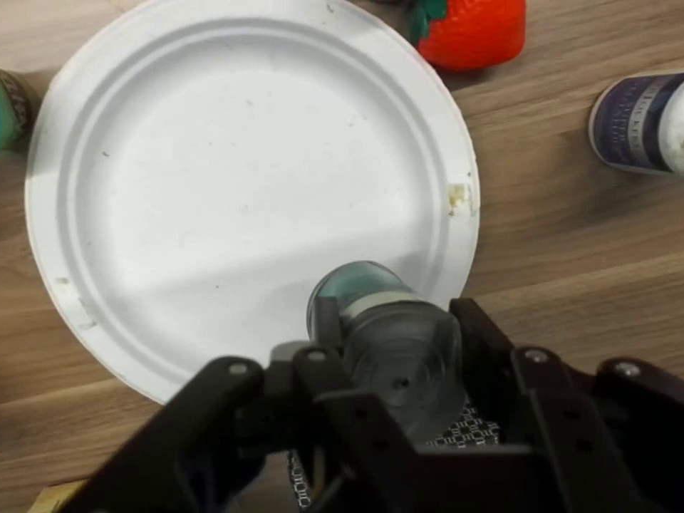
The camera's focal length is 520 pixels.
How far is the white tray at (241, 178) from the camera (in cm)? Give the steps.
Physical span ~ 21.4 cm
Opposite edges: (30, 243), (454, 101)
Span in pixels = sqrt((454 - 30)**2 + (243 - 101)**2) = 447 px
Distance = focal length * physical span / span in pixels = 520 * 21.4 / 447 = 24.9 cm
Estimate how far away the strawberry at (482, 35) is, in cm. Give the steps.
Physical span ~ 4.8 cm
Opposite edges: (409, 35), (524, 35)
Span in pixels = 524 - 409 = 115 px
Distance = focal length * physical span / span in pixels = 520 * 4.8 / 115 = 21.7 cm
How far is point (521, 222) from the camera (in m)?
0.274
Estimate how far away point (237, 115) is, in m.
0.257
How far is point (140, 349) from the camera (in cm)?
27.0
